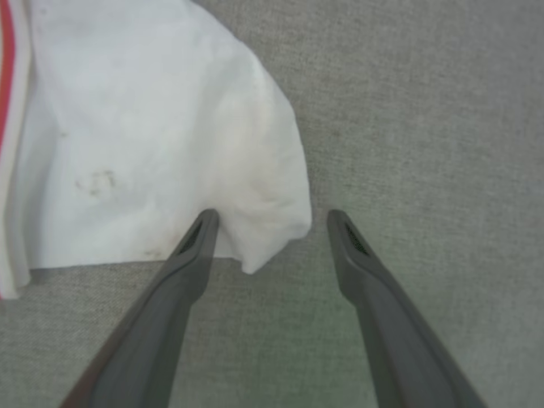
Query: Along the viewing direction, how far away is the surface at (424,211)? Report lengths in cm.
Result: 12.0 centimetres
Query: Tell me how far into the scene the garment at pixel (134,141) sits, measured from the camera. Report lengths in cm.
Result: 8.4 centimetres
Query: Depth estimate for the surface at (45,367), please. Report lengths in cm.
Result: 9.6 centimetres
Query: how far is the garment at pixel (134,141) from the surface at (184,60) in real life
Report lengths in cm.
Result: 2.9 centimetres
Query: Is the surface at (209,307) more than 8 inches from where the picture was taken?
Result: No
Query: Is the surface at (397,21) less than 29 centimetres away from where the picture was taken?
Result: Yes
